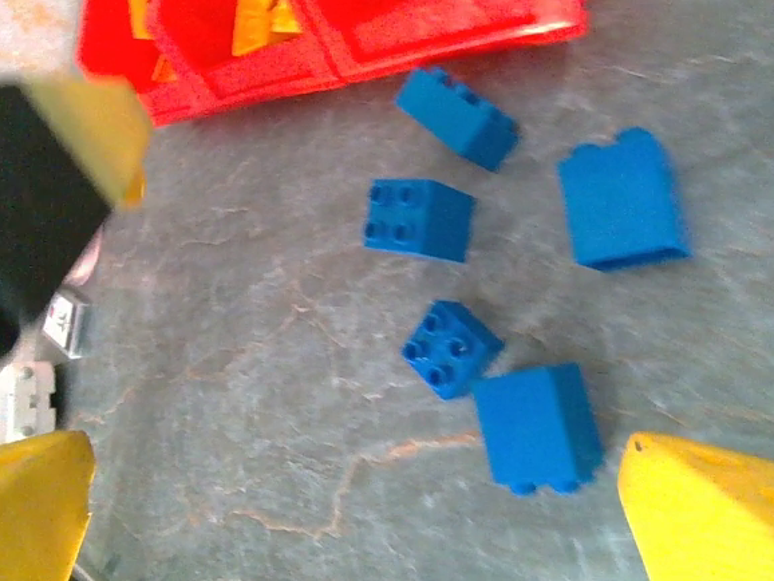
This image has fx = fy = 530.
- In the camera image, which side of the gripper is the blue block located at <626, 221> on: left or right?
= right
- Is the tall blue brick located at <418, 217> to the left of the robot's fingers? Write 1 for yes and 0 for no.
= 0
